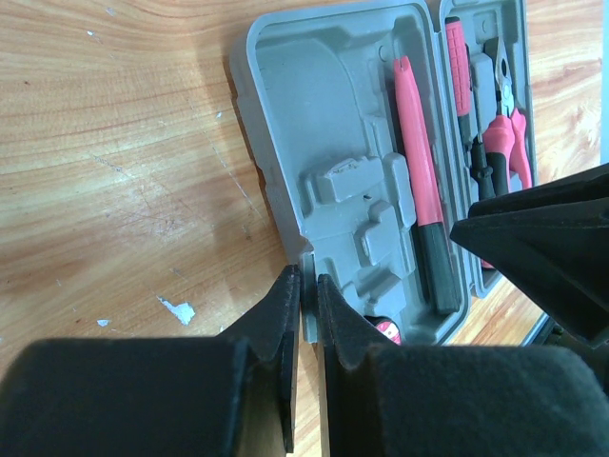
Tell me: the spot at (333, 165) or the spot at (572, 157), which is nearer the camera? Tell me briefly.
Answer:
The spot at (333, 165) is closest.
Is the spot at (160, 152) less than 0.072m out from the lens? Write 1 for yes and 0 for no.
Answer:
0
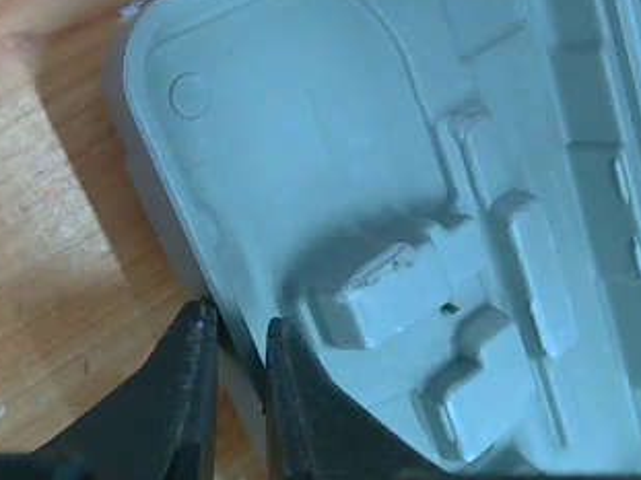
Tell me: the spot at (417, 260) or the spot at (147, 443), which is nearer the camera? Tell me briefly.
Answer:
The spot at (147, 443) is closest.
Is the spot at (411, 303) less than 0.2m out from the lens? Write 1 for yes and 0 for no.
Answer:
1
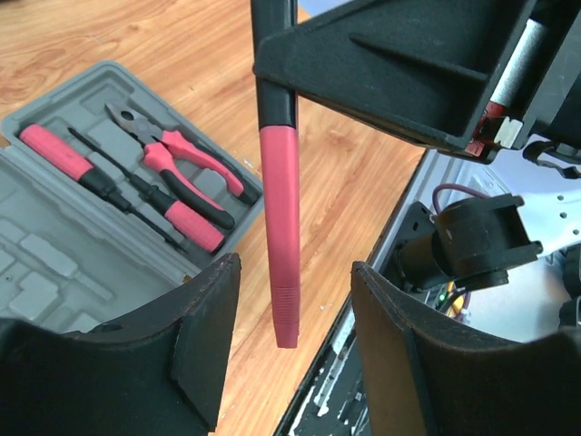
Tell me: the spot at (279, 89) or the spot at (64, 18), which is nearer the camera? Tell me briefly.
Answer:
The spot at (279, 89) is closest.
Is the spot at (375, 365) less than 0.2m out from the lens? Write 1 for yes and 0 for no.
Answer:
1
